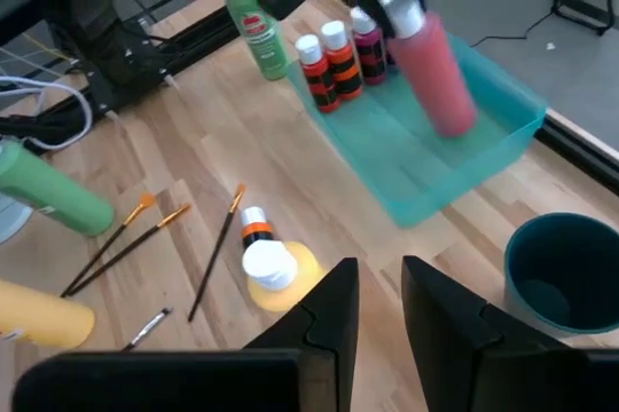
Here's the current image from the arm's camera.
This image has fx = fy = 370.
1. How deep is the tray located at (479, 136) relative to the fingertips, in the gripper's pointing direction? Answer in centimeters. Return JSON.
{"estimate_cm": 33.4}
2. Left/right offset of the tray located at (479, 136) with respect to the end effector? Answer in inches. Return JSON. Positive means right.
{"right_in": 5.4}
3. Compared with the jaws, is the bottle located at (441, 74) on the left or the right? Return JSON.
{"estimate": "right"}
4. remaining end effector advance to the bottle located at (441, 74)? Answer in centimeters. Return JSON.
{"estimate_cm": 27.3}
